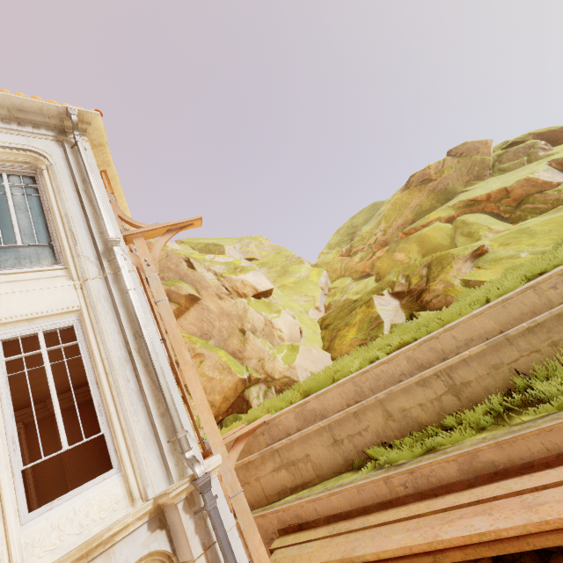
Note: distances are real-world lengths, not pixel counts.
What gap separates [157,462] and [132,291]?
2915 millimetres

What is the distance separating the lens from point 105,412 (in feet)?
15.1

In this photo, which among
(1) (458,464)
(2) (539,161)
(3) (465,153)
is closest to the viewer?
(1) (458,464)

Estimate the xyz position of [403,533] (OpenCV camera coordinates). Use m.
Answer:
(1.72, 3.56, 3.97)

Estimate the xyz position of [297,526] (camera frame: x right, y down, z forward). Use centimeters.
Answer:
(32, 476, 547)

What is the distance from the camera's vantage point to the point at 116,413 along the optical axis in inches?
181

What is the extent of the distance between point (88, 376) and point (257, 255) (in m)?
15.0

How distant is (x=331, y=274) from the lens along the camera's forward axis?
18.3 metres

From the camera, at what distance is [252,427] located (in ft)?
19.3

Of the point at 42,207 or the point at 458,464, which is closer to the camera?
the point at 458,464

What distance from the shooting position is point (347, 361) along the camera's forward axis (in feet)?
25.1

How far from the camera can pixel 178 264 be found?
12039 millimetres

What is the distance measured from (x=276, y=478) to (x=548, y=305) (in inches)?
253

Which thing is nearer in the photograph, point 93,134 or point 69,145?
point 69,145

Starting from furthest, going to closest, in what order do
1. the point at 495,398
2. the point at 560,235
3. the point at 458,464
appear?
the point at 560,235 > the point at 495,398 > the point at 458,464

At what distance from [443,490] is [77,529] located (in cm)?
528

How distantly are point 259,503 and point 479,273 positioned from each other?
8.63 meters

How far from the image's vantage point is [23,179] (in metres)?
6.15

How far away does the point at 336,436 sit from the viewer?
236 inches

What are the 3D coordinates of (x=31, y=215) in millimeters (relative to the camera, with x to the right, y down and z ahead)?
(-5189, -1377, 5836)

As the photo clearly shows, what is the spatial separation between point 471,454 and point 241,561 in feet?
12.3

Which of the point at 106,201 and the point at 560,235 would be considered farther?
the point at 560,235

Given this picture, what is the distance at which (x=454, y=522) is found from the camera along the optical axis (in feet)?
12.1
